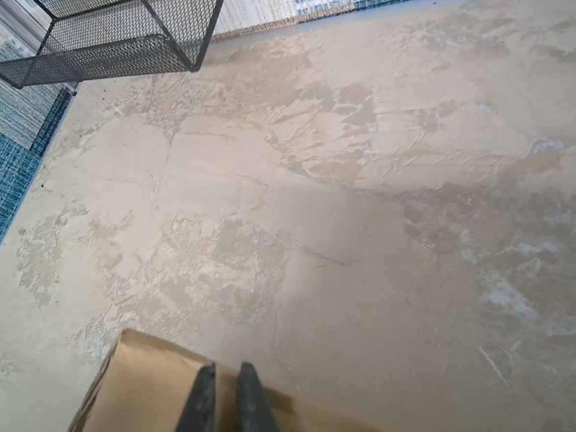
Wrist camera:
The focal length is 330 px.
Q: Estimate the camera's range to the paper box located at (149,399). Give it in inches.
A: 4.2in
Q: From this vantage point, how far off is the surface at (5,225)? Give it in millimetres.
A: 479mm
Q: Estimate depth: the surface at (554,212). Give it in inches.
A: 9.4in
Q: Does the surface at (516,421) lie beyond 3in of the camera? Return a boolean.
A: True
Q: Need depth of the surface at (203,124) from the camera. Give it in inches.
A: 14.4in
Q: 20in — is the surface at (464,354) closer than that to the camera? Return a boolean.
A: True
